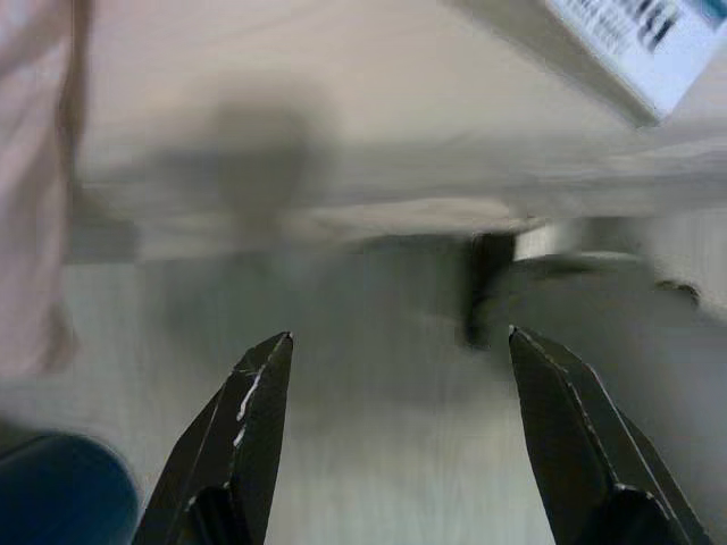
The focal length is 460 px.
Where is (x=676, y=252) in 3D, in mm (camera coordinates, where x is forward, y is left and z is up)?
(574, -386, 24)

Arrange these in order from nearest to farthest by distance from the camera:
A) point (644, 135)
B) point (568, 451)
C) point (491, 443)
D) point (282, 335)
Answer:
point (568, 451), point (282, 335), point (644, 135), point (491, 443)

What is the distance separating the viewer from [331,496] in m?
0.67

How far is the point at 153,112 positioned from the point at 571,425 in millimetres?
190

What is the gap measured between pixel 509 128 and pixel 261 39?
0.10 meters

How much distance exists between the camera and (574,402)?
8.2 centimetres

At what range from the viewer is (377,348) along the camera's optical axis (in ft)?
2.09

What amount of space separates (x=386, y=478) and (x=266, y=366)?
2.052ft

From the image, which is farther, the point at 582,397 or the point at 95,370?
the point at 95,370

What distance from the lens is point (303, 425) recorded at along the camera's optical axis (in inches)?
26.20

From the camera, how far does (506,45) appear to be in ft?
0.55

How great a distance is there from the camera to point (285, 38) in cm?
18.1

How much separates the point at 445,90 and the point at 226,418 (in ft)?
0.48

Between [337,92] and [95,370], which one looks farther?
[95,370]

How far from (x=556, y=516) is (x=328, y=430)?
1.993 feet

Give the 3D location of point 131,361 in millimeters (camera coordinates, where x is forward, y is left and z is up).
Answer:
(699, 360, -136)

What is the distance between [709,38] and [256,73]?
0.16 metres

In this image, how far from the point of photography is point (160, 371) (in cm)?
69.3

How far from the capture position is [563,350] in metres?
0.10

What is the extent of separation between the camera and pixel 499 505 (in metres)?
0.63

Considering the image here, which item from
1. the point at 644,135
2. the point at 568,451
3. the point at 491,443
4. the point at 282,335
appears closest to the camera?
the point at 568,451

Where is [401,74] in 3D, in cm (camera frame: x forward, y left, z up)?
(17.8, -1.3, 7.6)

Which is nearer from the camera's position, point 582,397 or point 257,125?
point 582,397
